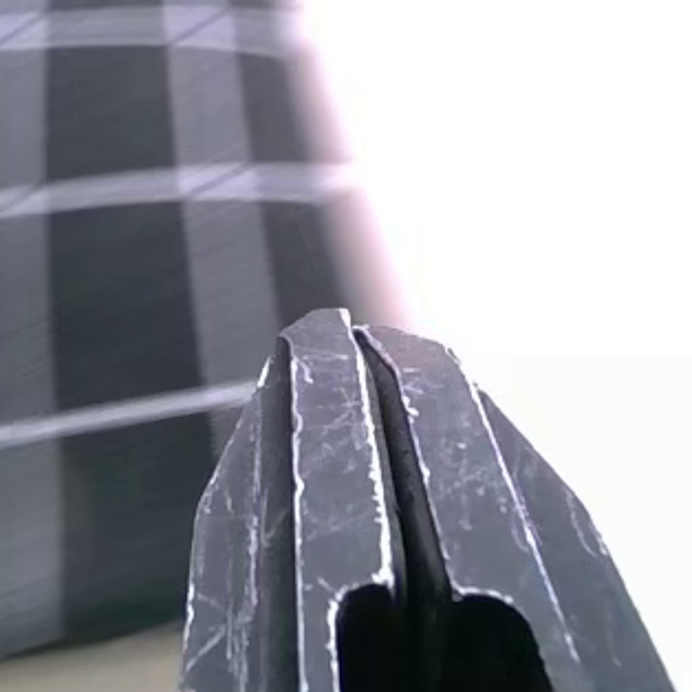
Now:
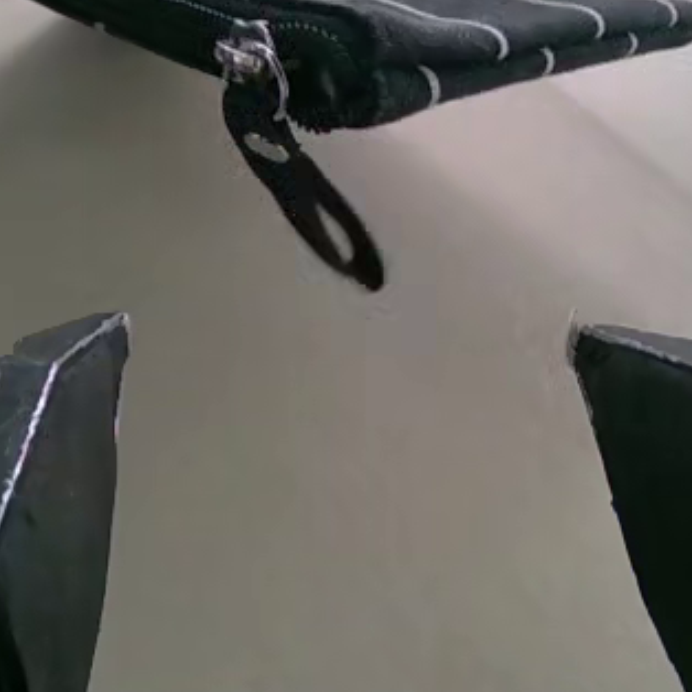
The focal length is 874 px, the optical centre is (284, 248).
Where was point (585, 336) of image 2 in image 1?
on the gripper
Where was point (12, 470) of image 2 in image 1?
on the gripper
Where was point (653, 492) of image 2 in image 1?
on the gripper
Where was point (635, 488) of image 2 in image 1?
on the gripper
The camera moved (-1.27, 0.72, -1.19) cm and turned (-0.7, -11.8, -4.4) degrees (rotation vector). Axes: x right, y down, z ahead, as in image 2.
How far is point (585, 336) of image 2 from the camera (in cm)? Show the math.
In image 1: it moves with the camera, so can't triangulate
Depth ≈ 10.2 cm
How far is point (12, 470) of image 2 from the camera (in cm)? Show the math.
In image 1: it moves with the camera, so can't triangulate
Depth ≈ 6.5 cm
